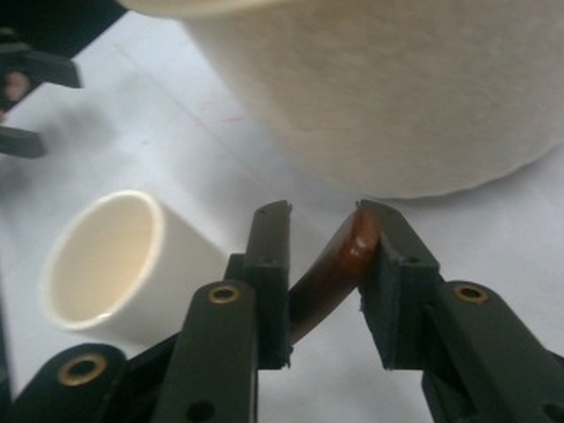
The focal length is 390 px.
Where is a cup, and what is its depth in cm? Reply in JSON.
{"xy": [129, 264], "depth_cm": 19.8}
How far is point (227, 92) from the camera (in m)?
0.302
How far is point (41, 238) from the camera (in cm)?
30.7
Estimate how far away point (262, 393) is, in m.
0.173
